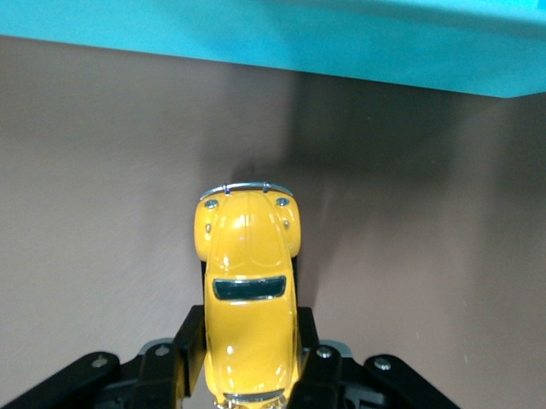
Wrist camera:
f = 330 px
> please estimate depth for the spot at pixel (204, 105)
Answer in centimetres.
18.6 centimetres
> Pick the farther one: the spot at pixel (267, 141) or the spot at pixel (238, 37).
The spot at pixel (267, 141)
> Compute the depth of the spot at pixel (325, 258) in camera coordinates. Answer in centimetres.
20.0 centimetres
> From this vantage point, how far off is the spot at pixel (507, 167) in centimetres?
19.8 centimetres
